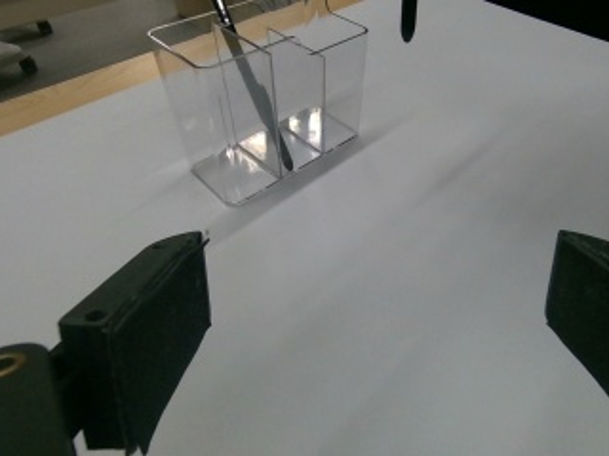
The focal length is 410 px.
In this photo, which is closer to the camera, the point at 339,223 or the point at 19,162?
the point at 339,223

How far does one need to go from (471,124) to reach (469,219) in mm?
116

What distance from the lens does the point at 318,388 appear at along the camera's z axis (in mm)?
202

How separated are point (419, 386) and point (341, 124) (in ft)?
0.643

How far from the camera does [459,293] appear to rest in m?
0.235

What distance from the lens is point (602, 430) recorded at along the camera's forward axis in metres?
0.181

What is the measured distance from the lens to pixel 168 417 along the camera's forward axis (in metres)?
0.197

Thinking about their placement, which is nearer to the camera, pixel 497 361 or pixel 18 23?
pixel 497 361

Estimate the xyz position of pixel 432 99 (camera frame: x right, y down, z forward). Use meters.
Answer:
(0.119, -0.118, 0.373)

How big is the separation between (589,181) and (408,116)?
0.151 metres

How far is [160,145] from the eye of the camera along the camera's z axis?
337mm

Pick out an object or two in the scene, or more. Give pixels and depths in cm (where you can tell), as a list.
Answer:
- dark thin brush (254, 90): 23.9 cm
- clear plastic organiser (313, 90)

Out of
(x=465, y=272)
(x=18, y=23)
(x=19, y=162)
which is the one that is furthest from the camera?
(x=18, y=23)

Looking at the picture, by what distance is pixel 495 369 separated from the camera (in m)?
0.204

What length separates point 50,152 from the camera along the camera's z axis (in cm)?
33.4

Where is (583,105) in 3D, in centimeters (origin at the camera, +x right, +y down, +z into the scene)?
(25.9, -11.4, 36.3)

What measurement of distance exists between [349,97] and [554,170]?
16.8cm

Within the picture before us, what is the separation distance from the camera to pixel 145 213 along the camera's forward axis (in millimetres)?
286
